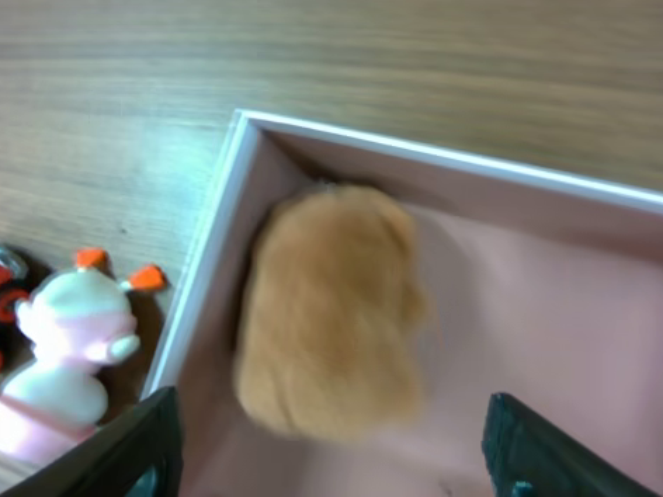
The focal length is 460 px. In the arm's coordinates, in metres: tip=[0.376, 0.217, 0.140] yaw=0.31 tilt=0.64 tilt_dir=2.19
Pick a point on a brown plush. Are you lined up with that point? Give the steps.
Brown plush: at (326, 372)
Where the gripper would land if lowered vertically: (386, 375)
Gap right in the image ≈ -0.021 m
Gap up in the image ≈ 0.000 m
Image right, in the arm's axes = (cos(yaw), sin(yaw)) = (cos(0.31), sin(0.31)) = (0.952, 0.305)
Image up, in the arm's axes = (-sin(yaw), cos(yaw)) = (-0.305, 0.952)
Move = gap right × image right + gap up × image up = -0.021 × (0.952, 0.305) + 0.000 × (-0.305, 0.952) = (-0.020, -0.006) m
New position = tip + move = (0.376, 0.217) + (-0.020, -0.006) = (0.356, 0.211) m
Distance to move = √((-0.020)² + (-0.006)²) = 0.021 m
Lined up (within 0.02 m)? 0.021 ≥ 0.02, so no
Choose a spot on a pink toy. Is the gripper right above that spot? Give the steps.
Pink toy: at (76, 320)
Where the gripper would land if lowered vertically: (386, 375)
Gap right in the image ≈ -0.174 m
Gap up in the image ≈ 0.018 m
Image right, in the arm's axes = (cos(yaw), sin(yaw)) = (cos(0.31), sin(0.31)) = (0.952, 0.305)
Image up, in the arm's axes = (-sin(yaw), cos(yaw)) = (-0.305, 0.952)
Move = gap right × image right + gap up × image up = -0.174 × (0.952, 0.305) + 0.018 × (-0.305, 0.952) = (-0.171, -0.036) m
New position = tip + move = (0.376, 0.217) + (-0.171, -0.036) = (0.205, 0.181) m
Distance to move = √((-0.171)² + (-0.036)²) = 0.175 m
Lined up (within 0.02 m)? 0.175 ≥ 0.02, so no
